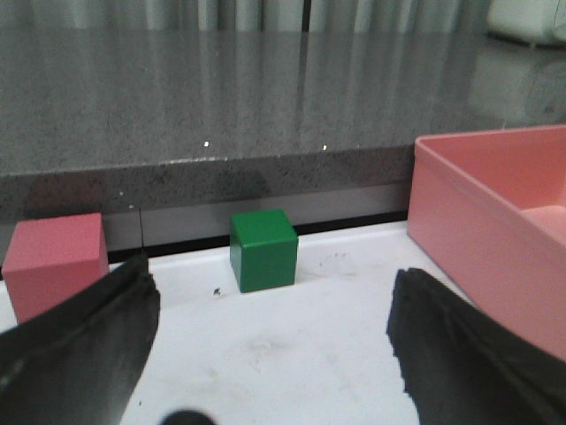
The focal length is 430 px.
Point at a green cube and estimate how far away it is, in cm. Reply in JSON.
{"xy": [263, 241], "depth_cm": 35.1}
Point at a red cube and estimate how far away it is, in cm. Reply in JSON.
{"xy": [56, 256], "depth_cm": 30.2}
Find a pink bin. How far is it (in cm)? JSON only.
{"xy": [488, 207], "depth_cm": 33.2}
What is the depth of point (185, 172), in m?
0.370
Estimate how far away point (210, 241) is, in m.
0.418
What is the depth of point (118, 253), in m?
0.393
